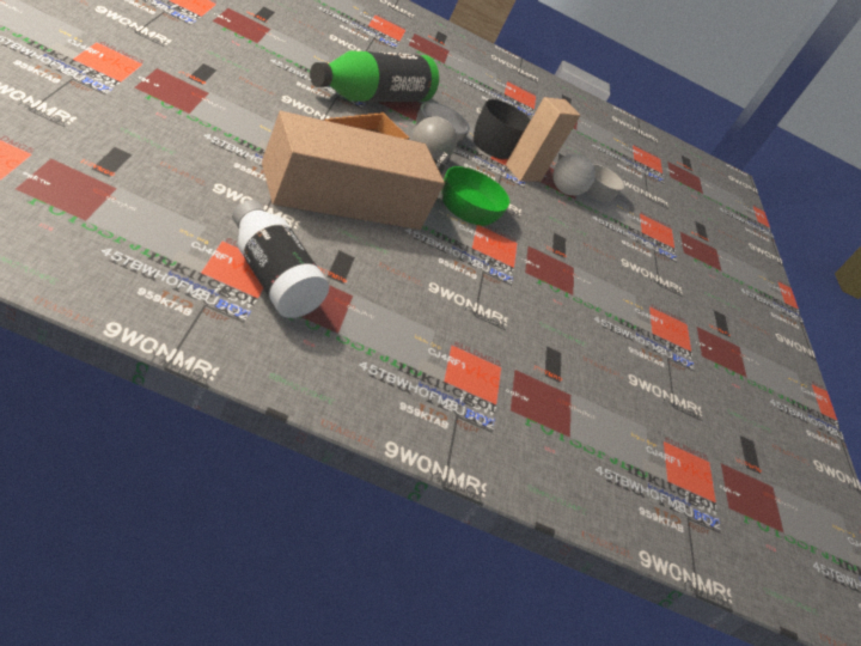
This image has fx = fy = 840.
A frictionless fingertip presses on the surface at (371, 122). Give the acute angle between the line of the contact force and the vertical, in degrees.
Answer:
89 degrees.
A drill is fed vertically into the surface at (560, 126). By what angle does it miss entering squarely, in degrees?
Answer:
90 degrees.
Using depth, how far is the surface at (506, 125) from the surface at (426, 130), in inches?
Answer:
5.6 inches.
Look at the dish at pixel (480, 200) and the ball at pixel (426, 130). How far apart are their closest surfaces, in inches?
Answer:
1.0 inches.
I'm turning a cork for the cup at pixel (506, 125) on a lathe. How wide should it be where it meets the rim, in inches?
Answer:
2.8 inches.
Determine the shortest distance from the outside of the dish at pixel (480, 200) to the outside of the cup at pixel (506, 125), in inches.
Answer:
4.4 inches.
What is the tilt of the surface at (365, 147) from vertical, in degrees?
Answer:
90 degrees.
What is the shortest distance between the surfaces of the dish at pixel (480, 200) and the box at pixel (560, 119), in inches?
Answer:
4.0 inches.
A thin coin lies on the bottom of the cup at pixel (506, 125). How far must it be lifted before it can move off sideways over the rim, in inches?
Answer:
1.9 inches.
